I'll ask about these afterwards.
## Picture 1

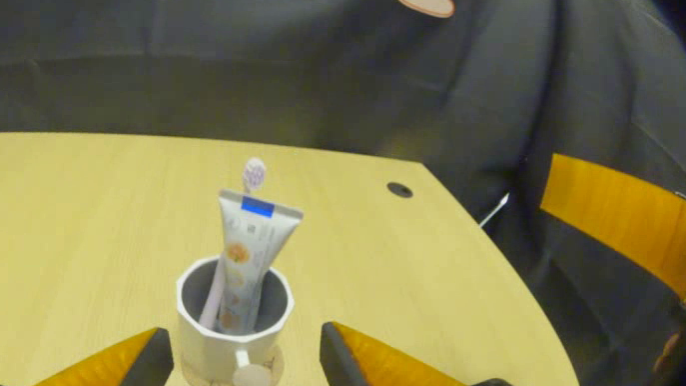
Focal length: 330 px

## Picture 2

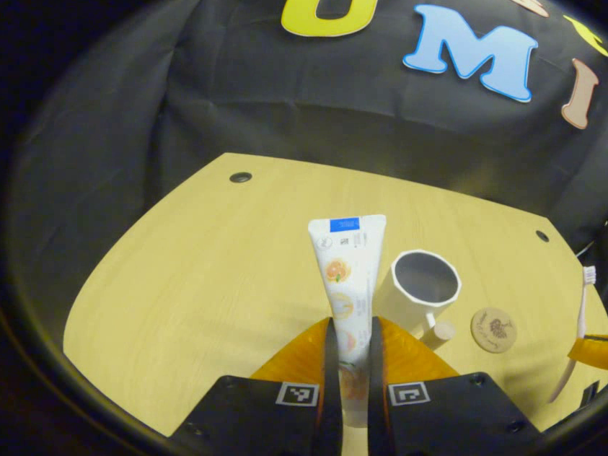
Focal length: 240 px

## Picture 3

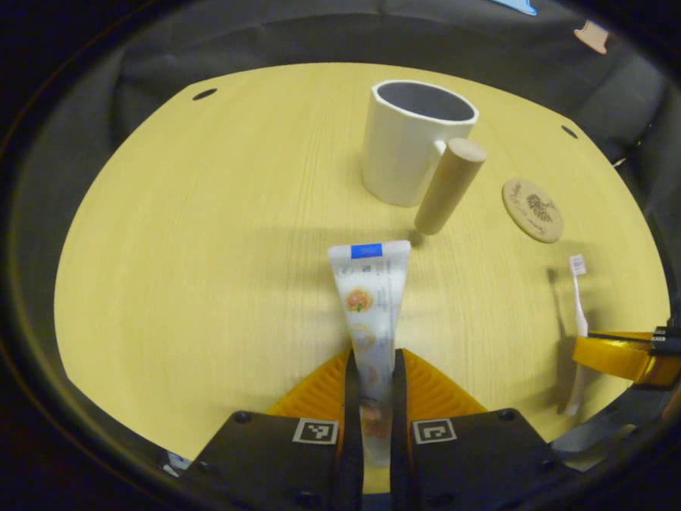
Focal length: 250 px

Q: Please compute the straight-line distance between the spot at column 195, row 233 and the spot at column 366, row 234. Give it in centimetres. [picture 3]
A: 16.3 cm.
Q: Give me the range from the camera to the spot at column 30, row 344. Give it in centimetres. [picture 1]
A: 15.2 cm.
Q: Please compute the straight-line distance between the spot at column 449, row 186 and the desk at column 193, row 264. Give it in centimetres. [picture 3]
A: 21.1 cm.
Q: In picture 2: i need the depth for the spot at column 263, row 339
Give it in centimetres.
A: 25.1 cm.
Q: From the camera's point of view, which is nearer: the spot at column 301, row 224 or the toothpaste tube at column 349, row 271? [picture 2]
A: The toothpaste tube at column 349, row 271.
